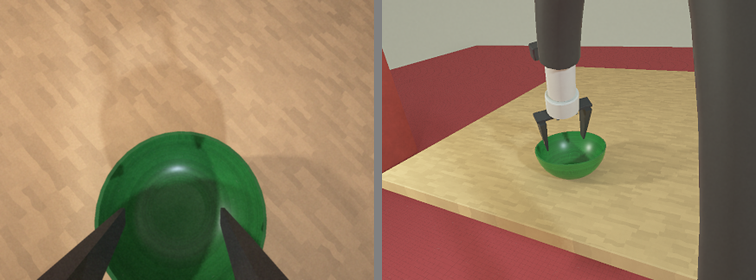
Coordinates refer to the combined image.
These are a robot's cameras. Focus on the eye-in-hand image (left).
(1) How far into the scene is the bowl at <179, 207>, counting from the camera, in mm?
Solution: Approx. 221 mm.
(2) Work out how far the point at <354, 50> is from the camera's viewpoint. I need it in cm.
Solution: Approx. 31.8 cm.
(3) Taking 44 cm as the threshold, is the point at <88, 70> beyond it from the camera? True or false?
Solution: False.
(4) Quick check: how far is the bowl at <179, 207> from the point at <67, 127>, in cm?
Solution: Approx. 15.4 cm.
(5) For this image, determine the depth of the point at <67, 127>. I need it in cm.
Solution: Approx. 23.2 cm.
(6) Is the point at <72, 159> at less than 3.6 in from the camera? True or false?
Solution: False.
